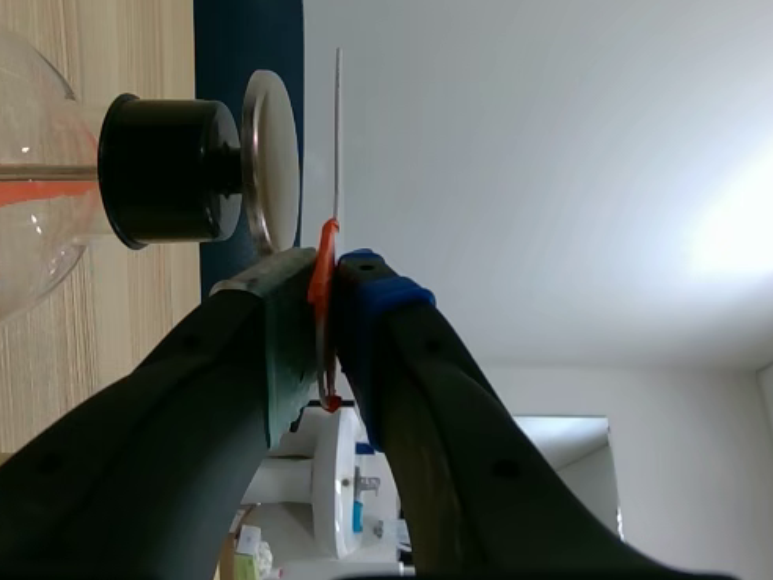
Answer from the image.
Looking through the camera, the black stopper is about 14.5 cm away.
The width across the black stopper works out to 3.3 cm.
